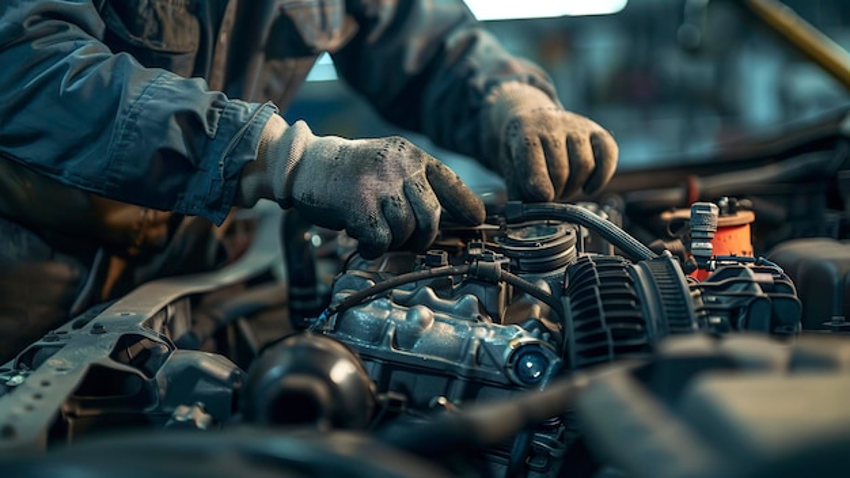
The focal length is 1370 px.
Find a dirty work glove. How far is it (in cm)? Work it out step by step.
Location: (357, 186)
Edges: (249, 164), (482, 216)
Apparent size = √((482 − 249)² + (216 − 164)²) = 239 px
Physical size ≈ 22.0 cm
Distance from the camera = focal length × physical size ÷ apparent size = 1370 × 22.0 ÷ 239 = 126.1 cm
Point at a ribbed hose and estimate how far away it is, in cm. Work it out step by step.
Location: (581, 220)
Edges: (508, 203), (657, 255)
Apparent size = √((657 − 508)² + (255 − 203)²) = 158 px
Physical size ≈ 15.2 cm
Distance from the camera = focal length × physical size ÷ apparent size = 1370 × 15.2 ÷ 158 = 131.8 cm
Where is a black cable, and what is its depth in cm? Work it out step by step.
Location: (447, 270)
Edges: (319, 317), (547, 292)
Apparent size = √((547 − 319)² + (317 − 292)²) = 229 px
Physical size ≈ 20.4 cm
Distance from the camera = focal length × physical size ÷ apparent size = 1370 × 20.4 ÷ 229 = 122.0 cm
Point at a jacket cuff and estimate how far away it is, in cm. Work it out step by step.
Location: (228, 159)
Edges: (201, 215), (254, 103)
Apparent size = √((254 − 201)² + (215 − 103)²) = 124 px
Physical size ≈ 11.3 cm
Distance from the camera = focal length × physical size ÷ apparent size = 1370 × 11.3 ÷ 124 = 124.8 cm
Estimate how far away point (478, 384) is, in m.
1.135
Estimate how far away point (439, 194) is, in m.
1.292
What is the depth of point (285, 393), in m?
0.950
